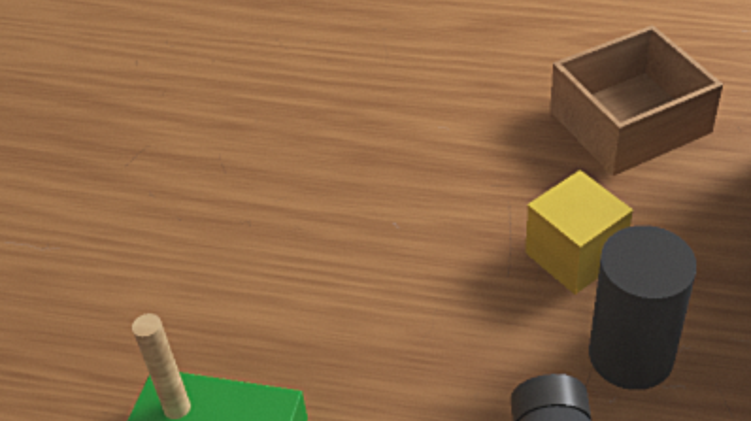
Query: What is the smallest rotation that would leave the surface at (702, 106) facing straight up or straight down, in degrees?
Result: 90
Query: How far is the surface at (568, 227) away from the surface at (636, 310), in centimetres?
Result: 6.8
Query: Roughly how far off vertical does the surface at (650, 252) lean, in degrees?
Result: 90
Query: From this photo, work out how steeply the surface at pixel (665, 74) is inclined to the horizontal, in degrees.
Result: 89
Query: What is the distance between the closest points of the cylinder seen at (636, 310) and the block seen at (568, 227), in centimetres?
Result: 2.0
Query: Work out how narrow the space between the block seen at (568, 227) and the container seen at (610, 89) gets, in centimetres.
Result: 3.6
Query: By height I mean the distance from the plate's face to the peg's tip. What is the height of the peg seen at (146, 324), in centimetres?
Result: 5.4
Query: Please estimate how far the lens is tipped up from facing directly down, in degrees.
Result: 43
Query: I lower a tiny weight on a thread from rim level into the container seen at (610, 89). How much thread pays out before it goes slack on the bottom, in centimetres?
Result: 3.1
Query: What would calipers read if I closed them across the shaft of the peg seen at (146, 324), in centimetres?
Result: 1.0
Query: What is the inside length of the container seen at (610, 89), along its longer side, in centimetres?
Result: 6.1
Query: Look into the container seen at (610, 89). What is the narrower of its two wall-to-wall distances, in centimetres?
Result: 5.4
